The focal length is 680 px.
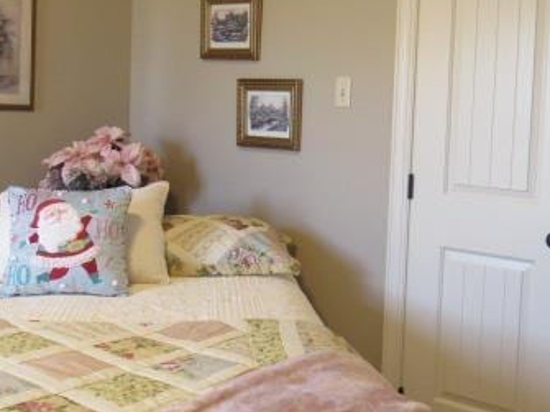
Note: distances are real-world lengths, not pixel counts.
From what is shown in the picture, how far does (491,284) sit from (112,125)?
1.86 m

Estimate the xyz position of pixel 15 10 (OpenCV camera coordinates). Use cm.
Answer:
(-104, -79, 280)

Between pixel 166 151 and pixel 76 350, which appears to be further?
pixel 166 151

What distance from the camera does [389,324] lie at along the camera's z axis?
98.6 inches

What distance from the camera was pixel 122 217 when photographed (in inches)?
87.1

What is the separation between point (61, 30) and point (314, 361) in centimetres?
208

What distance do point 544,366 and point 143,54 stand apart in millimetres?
2139

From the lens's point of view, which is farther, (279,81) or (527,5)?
(279,81)

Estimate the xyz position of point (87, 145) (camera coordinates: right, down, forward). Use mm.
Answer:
(-697, -231, 2622)

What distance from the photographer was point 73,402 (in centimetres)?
136

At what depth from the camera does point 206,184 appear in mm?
2987

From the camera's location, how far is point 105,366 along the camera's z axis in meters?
1.55

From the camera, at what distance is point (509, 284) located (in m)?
2.22

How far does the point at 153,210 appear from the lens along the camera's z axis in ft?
7.78

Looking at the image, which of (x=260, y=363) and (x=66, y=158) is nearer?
(x=260, y=363)

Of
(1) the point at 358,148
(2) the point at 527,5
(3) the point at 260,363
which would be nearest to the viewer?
(3) the point at 260,363

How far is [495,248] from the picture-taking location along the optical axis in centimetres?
223

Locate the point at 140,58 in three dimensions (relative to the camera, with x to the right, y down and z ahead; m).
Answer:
(-0.62, -0.68, 3.17)

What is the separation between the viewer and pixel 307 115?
2621 millimetres

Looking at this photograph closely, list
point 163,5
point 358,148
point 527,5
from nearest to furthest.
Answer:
point 527,5, point 358,148, point 163,5

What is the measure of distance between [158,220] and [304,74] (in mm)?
791

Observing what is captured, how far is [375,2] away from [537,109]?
705 millimetres

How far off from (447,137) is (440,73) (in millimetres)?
219
